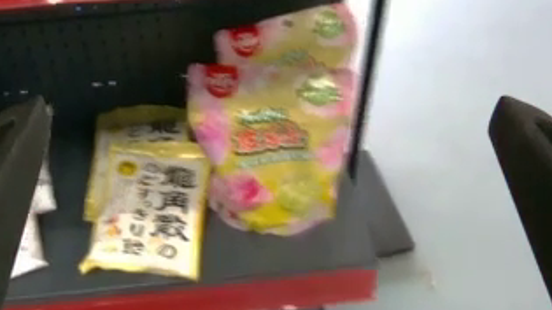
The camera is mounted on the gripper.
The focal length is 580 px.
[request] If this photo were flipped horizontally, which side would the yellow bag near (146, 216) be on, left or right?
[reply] right
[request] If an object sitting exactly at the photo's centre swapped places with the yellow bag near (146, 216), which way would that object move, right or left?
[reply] left
